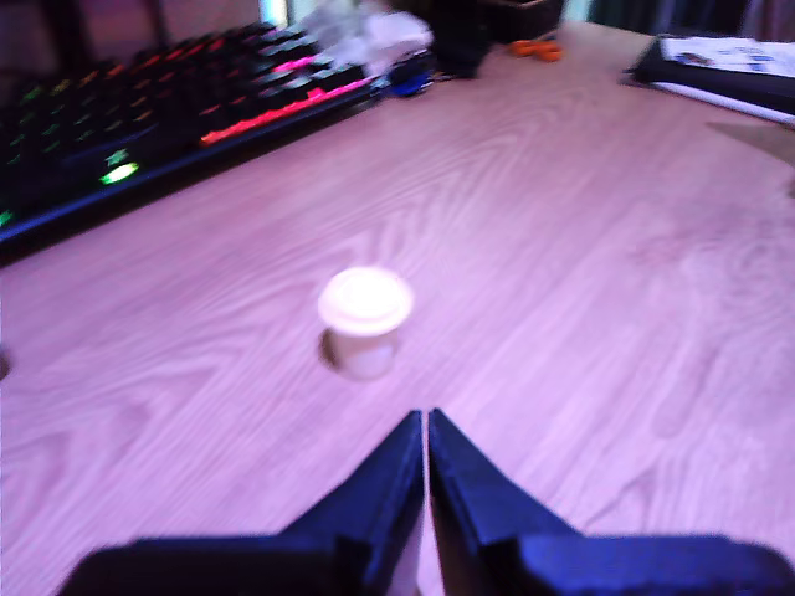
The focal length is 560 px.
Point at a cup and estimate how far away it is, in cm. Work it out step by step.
Pixel: (365, 303)
Edges: (342, 369), (378, 268)
Apparent size = sqrt((378 - 342)^2 + (369 - 268)^2) = 107 px
Real size: about 4.7 cm
Distance from the camera = focal length * real size / apparent size = 560 * 4.7 / 107 = 24.6 cm
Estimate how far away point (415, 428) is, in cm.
11.7
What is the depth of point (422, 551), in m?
0.190
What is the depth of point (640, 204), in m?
0.365
